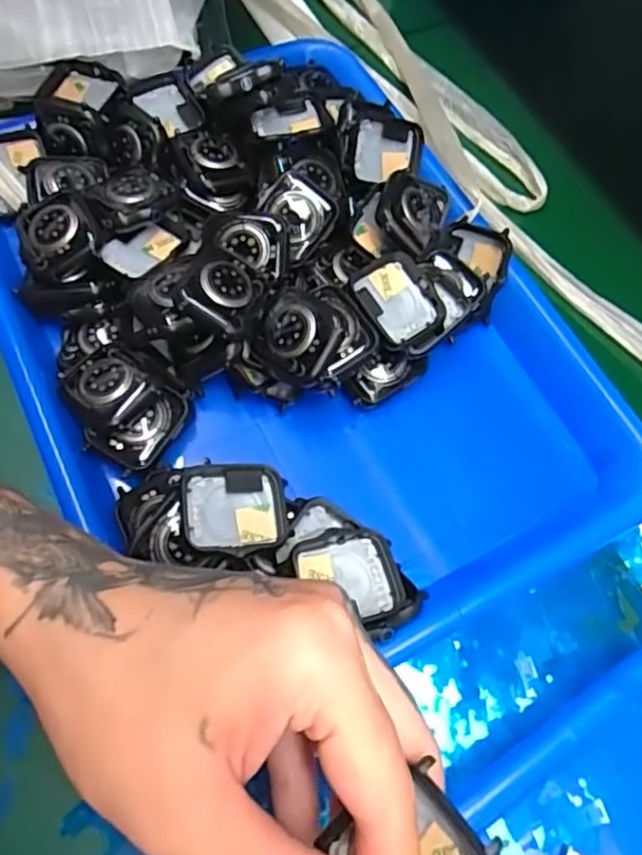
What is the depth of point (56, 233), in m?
0.311
